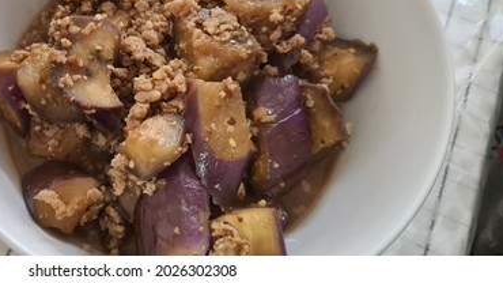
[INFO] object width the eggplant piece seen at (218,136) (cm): 1.8
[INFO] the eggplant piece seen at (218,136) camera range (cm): 35.2
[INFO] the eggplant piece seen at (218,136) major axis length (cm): 3.9
